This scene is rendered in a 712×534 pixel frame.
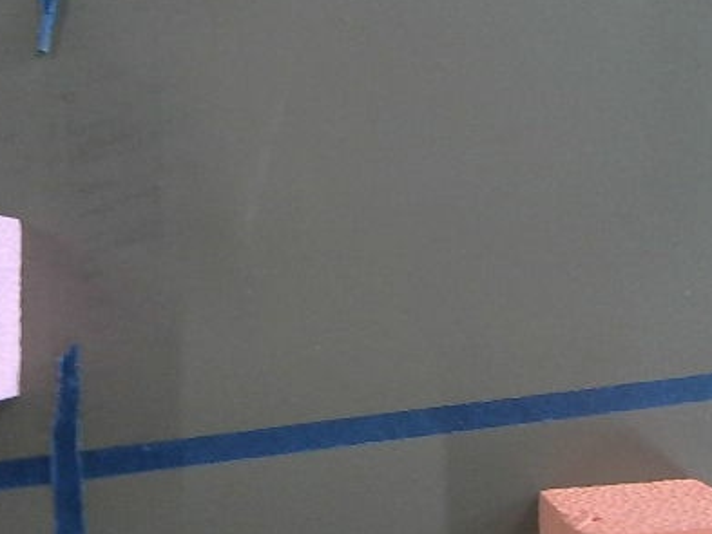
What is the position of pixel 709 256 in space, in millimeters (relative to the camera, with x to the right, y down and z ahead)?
(133, -4, 308)

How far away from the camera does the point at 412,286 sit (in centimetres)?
30.6

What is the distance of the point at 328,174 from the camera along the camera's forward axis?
306 millimetres

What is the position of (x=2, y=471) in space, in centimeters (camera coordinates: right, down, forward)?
(-11.8, 6.8, 30.1)

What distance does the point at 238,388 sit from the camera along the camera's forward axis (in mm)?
303

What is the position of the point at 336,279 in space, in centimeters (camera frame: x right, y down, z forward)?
(-0.7, 0.4, 30.5)

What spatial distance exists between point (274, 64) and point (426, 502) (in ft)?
0.547

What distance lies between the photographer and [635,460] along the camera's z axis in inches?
12.00

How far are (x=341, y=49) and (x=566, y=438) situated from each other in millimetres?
165

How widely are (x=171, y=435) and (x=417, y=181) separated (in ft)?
0.406

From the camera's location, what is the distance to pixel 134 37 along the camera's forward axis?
0.307m

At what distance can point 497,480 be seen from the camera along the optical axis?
0.996 ft

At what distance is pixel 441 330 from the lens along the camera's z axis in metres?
0.305

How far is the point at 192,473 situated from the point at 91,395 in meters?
0.044

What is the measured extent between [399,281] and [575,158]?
0.081 m

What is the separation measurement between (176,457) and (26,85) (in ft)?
0.462

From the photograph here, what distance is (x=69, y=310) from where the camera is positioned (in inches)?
11.93

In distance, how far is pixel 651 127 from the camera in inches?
12.17
